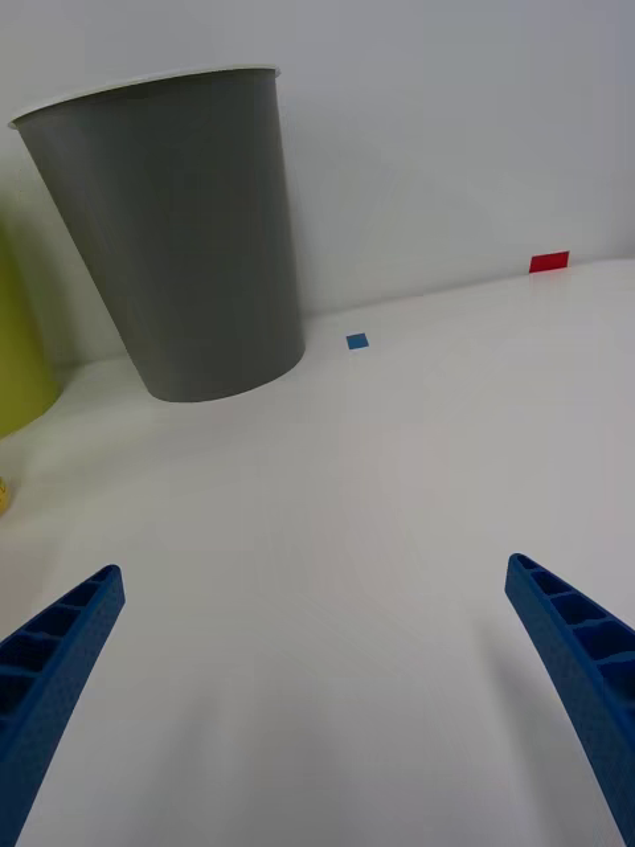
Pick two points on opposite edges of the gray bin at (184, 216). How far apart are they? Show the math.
Physical size ~ 22.7 cm
Edge pixels: (142, 83), (196, 400)
Size in the image = sqrt((196 - 142)**2 + (400 - 83)**2) = 322 px
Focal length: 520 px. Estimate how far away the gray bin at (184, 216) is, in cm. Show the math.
Depth = focal length * physical size / size in the image = 520 * 22.7 / 322 = 36.7 cm
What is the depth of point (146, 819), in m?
0.164
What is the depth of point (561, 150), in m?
0.533
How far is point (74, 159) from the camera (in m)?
0.343
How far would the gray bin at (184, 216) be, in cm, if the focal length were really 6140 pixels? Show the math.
Depth = focal length * physical size / size in the image = 6140 * 22.7 / 322 = 432.9 cm
